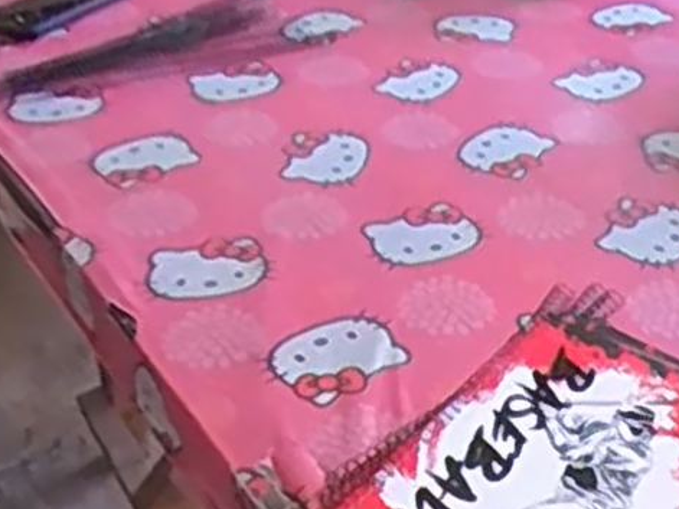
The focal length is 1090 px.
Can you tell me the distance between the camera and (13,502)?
6.244ft

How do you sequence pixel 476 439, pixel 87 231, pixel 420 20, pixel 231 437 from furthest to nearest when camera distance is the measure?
1. pixel 420 20
2. pixel 87 231
3. pixel 231 437
4. pixel 476 439

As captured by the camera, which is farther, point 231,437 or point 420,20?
point 420,20

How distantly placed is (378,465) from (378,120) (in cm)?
52.8

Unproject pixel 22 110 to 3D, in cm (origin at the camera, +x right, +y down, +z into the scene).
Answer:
(-26.2, -11.9, 101.3)

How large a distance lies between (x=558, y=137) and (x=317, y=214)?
0.226 metres

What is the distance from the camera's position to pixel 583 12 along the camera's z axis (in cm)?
113.6

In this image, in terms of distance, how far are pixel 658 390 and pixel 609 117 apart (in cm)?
48.9

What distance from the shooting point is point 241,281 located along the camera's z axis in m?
0.780

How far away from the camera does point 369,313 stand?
0.731 metres

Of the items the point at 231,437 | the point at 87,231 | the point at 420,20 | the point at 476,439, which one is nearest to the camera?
the point at 476,439

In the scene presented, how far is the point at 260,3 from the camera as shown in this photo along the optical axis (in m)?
1.208

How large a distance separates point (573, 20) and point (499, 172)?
31.7cm

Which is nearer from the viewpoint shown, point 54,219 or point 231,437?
point 231,437

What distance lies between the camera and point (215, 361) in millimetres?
697

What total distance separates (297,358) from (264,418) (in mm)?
64

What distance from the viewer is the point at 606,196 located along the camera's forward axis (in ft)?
2.698

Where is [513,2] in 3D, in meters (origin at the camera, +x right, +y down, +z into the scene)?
(0.189, -0.269, 1.183)

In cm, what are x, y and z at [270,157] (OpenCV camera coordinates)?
(-5.1, -7.5, 90.9)

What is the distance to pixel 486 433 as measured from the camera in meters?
0.487

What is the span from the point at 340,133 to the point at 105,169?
18.8cm

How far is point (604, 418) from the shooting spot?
49.0 centimetres

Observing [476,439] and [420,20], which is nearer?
[476,439]
